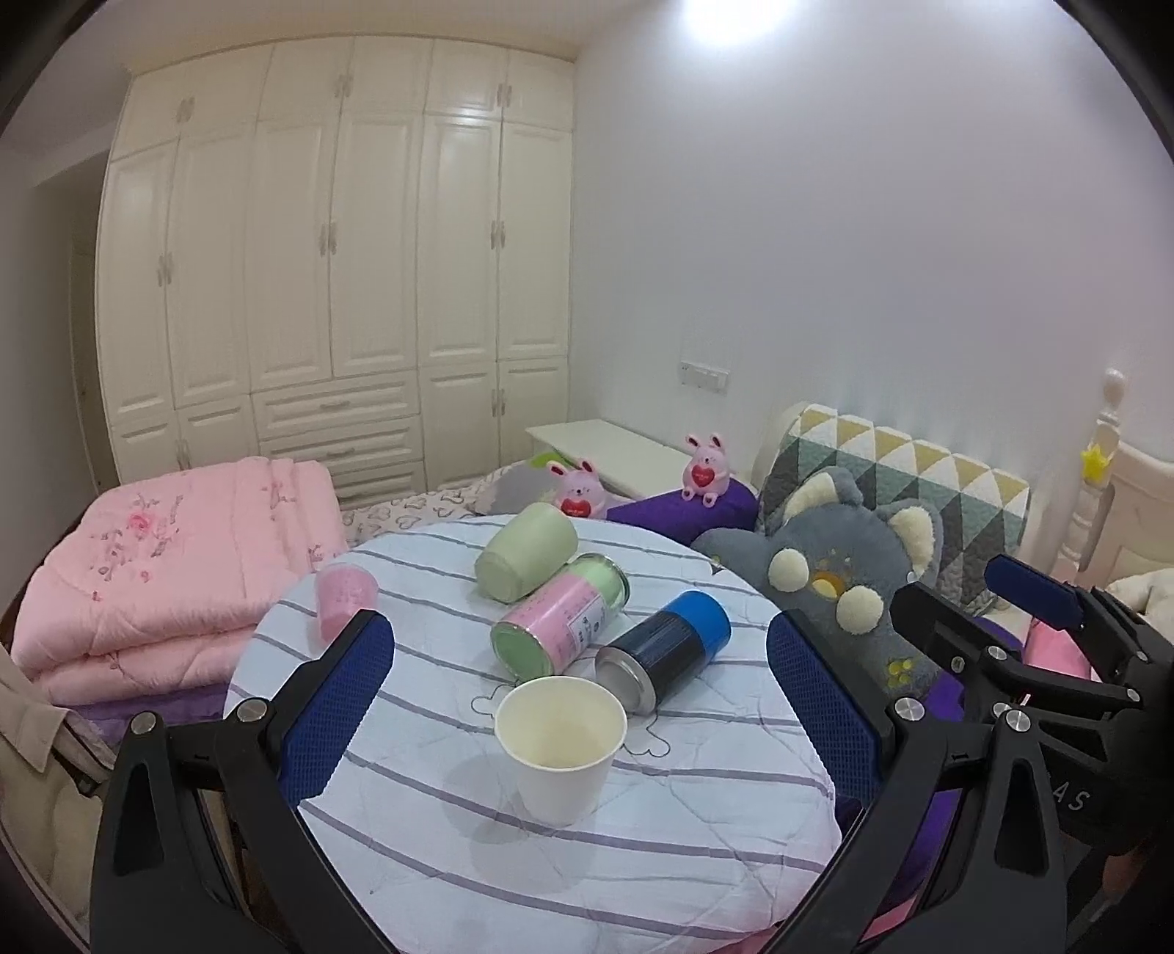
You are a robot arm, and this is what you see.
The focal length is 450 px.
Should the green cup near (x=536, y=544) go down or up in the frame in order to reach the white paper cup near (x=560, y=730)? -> Down
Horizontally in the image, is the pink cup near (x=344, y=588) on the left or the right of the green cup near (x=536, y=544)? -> Left
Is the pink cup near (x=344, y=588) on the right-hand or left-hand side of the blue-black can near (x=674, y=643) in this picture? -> Left
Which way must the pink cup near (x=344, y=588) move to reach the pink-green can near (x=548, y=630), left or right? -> Right
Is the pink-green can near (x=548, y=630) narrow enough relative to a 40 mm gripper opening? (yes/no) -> No
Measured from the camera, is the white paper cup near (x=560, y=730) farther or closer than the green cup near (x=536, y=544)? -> Closer
